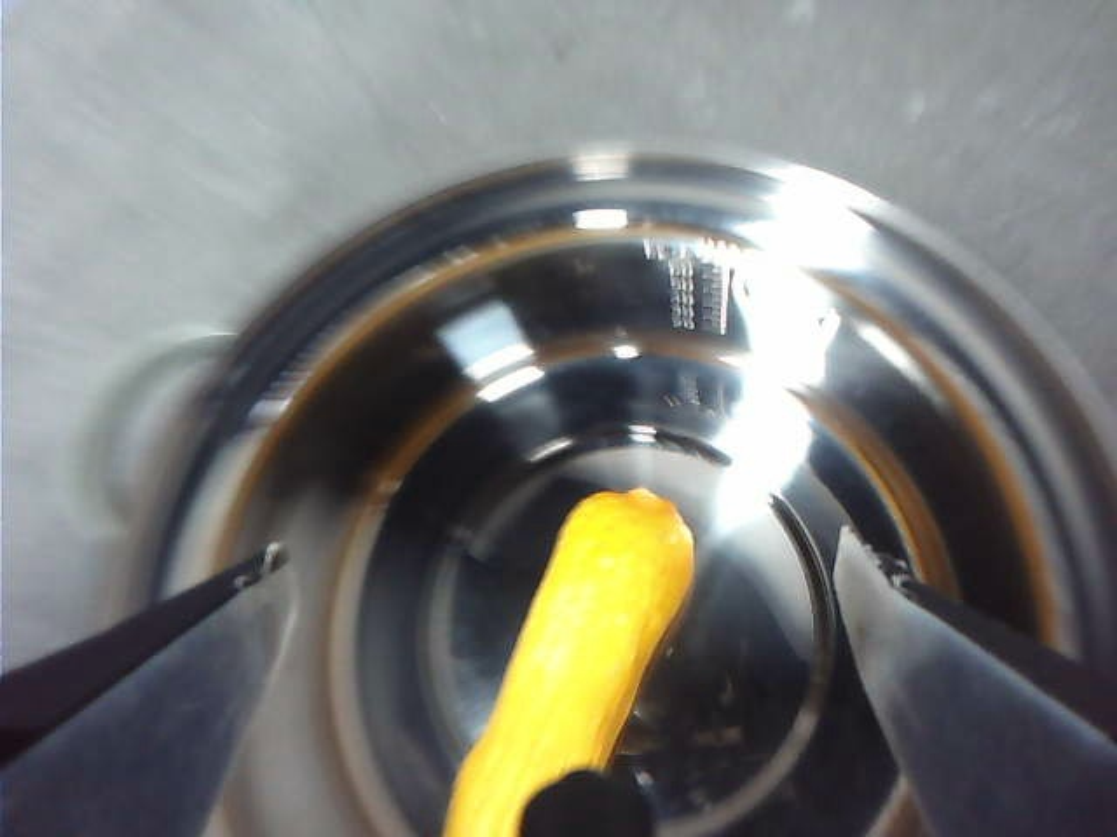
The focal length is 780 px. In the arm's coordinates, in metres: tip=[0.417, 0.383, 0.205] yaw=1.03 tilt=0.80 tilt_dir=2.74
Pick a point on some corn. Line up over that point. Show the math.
Corn: at (585, 654)
Going straight down, the gripper lands at: (611, 639)
Gap right in the picture ~ -0.007 m
Gap up in the picture ~ -0.004 m
Picture right, in the arm's axes = (cos(yaw), sin(yaw)) = (cos(1.03), sin(1.03)) = (0.515, 0.857)
Picture up, in the arm's axes = (-sin(yaw), cos(yaw)) = (-0.857, 0.515)
Move = gap right * picture right + gap up * picture up = -0.007 * (0.515, 0.857) + (-0.004) * (-0.857, 0.515) = (0.000, -0.008) m
Target = tip + move = (0.417, 0.383) + (0.000, -0.008) = (0.417, 0.375) m
Distance to move = sqrt(0.000**2 + (-0.008)**2) = 0.008 m
Already lined up (within 0.02 m)? 0.008 < 0.02, so yes
